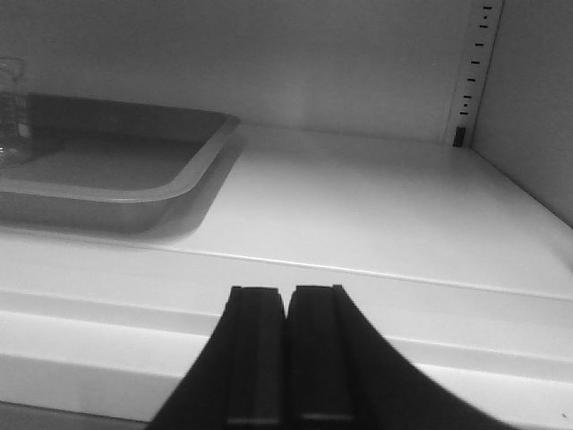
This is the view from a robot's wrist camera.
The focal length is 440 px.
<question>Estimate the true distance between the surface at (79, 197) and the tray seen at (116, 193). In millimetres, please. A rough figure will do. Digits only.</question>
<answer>18</answer>
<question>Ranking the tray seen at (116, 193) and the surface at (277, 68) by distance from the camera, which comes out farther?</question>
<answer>surface at (277, 68)</answer>
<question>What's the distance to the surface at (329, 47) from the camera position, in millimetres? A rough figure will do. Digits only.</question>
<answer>540</answer>
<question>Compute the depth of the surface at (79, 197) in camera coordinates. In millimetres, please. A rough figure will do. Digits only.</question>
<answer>226</answer>
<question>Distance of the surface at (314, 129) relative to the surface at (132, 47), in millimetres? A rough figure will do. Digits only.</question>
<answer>249</answer>
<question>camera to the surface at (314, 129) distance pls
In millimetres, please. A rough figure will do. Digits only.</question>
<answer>573</answer>
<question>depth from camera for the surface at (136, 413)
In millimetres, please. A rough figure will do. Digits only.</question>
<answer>167</answer>
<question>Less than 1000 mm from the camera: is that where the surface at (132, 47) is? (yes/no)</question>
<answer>Yes.</answer>
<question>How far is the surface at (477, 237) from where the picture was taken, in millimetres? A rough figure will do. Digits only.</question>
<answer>298</answer>
